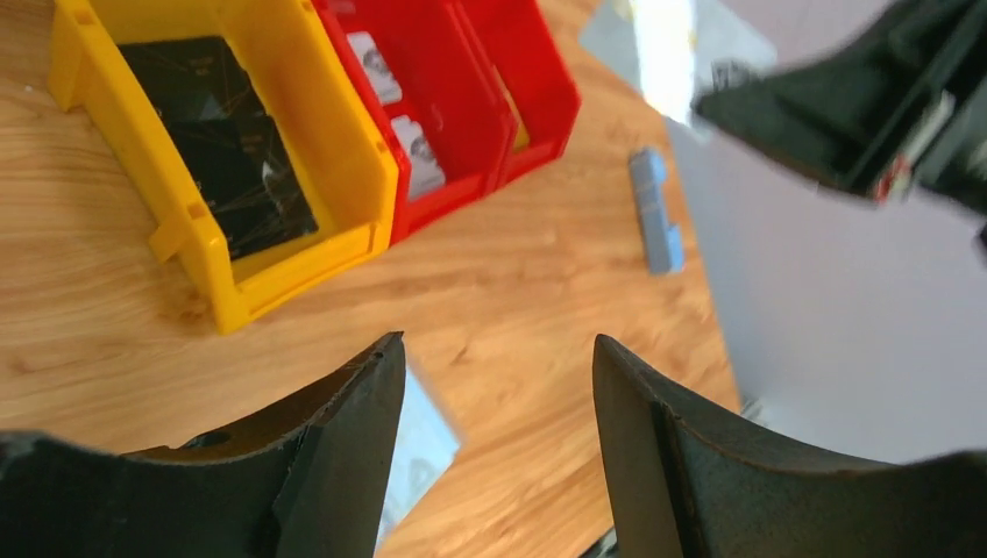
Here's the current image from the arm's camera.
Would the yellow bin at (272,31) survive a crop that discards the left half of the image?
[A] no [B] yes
[A]
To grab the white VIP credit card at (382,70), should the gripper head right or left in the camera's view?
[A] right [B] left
[B]
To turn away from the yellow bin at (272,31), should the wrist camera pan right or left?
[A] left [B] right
[B]
